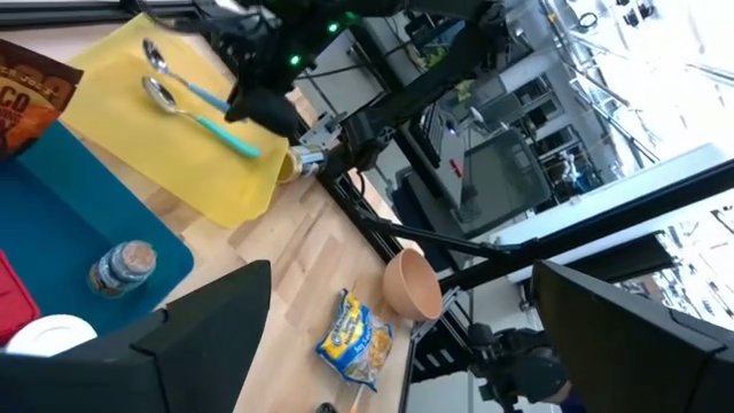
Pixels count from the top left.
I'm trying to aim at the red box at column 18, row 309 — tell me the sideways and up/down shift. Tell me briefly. I'd say 237 millimetres to the left and 86 millimetres down.
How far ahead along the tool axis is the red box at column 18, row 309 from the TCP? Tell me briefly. Estimated 104 millimetres.
